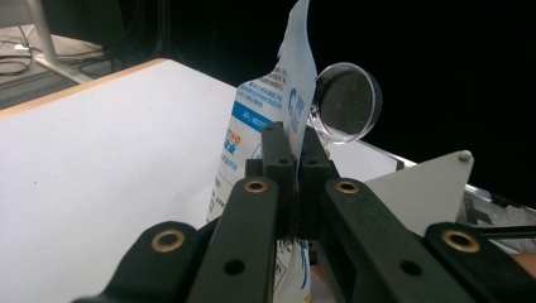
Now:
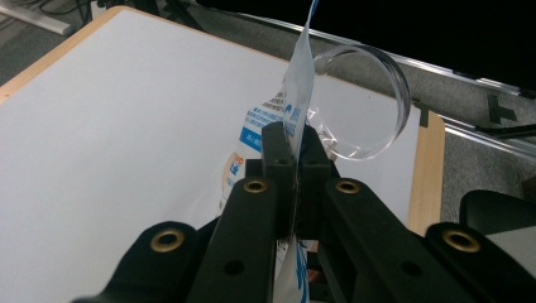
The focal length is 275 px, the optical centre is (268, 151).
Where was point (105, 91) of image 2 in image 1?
[143, 105]
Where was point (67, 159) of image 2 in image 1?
[102, 143]
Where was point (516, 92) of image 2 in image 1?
[488, 199]
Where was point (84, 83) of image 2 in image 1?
[127, 97]
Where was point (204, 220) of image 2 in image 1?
[208, 204]
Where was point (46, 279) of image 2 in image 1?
[63, 222]
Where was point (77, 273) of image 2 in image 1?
[91, 223]
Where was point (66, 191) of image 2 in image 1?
[95, 163]
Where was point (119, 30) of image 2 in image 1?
[161, 71]
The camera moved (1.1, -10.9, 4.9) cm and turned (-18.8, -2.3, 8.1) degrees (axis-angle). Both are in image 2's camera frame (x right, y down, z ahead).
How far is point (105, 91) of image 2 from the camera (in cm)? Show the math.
In image 1: (143, 105)
Lens distortion: small
Corrected for the turn = (143, 105) rotated by (18.8, 2.3, -8.1) degrees = (131, 25)
Parallax in y = 25 - 91 = -66 px
Pixels from centre = 25 - 151 = -126 px
Depth = (focal length * move down - pixels from centre * move ahead) / parallax = (275 * (-10.9) - (-126) * 4.9) / (-66) = (-2997.5 - (-617.4)) / (-66) = -2380.1 / (-66) = 36.1 cm
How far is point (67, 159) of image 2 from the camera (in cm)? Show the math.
In image 1: (102, 143)
Lens distortion: small
Corrected for the turn = (102, 143) rotated by (18.8, 2.3, -8.1) degrees = (103, 74)
Parallax in y = 74 - 159 = -85 px
Pixels from centre = 74 - 151 = -77 px
Depth = (focal length * move down - pixels from centre * move ahead) / parallax = (275 * (-10.9) - (-77) * 4.9) / (-85) = (-2997.5 - (-377.3)) / (-85) = -2620.2 / (-85) = 30.8 cm
